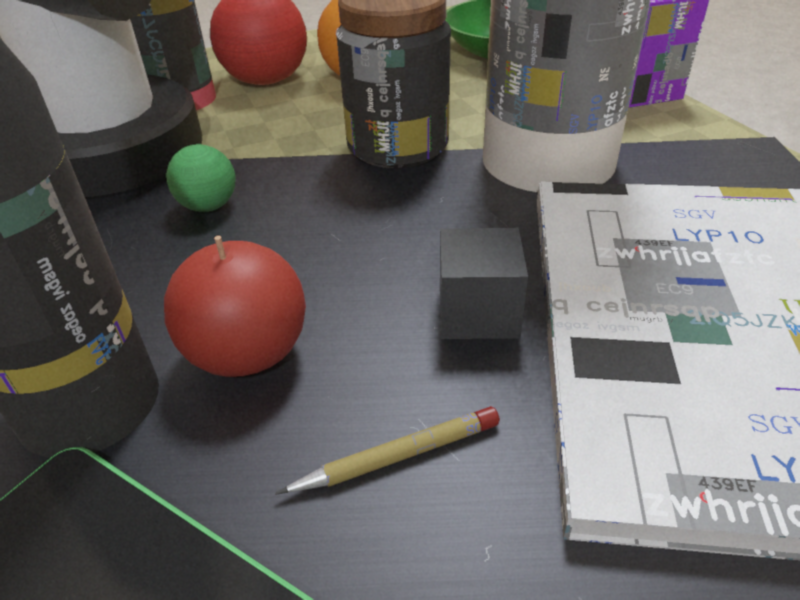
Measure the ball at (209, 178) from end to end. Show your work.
True size ≈ 3.8 cm
Edge pixels: (167, 178), (234, 178)
Apparent size = 234 − 167 = 67 px
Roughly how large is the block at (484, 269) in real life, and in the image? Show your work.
True size ≈ 5.2 cm
Edge pixels: (484, 228), (484, 338)
Apparent size = 338 − 228 = 110 px
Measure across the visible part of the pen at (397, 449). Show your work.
True size ≈ 9.2 cm
Edge pixels: (275, 494), (497, 413)
Apparent size = √((497 − 275)² + (494 − 413)²) = 236 px
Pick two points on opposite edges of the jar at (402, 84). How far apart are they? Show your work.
True size ≈ 6.8 cm
Edge pixels: (341, 84), (449, 84)
Apparent size = 449 − 341 = 108 px
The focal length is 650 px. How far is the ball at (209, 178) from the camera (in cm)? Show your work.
Depth = focal length × true size ÷ apparent size = 650 × 3.8 ÷ 67 = 36.9 cm
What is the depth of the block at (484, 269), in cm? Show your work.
Depth = focal length × true size ÷ apparent size = 650 × 5.2 ÷ 110 = 30.7 cm
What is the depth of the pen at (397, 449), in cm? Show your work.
Depth = focal length × true size ÷ apparent size = 650 × 9.2 ÷ 236 = 25.3 cm
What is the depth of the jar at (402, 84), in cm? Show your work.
Depth = focal length × true size ÷ apparent size = 650 × 6.8 ÷ 108 = 40.9 cm
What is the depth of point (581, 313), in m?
0.30
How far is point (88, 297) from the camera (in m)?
0.23
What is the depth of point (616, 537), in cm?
22.8
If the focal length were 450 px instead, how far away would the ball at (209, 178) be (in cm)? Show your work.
Depth = focal length × true size ÷ apparent size = 450 × 3.8 ÷ 67 = 25.5 cm
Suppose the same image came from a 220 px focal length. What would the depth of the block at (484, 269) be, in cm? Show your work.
Depth = focal length × true size ÷ apparent size = 220 × 5.2 ÷ 110 = 10.4 cm
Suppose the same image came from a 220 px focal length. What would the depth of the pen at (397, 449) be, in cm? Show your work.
Depth = focal length × true size ÷ apparent size = 220 × 9.2 ÷ 236 = 8.6 cm
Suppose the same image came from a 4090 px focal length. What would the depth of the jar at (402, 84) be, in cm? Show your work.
Depth = focal length × true size ÷ apparent size = 4090 × 6.8 ÷ 108 = 257.5 cm
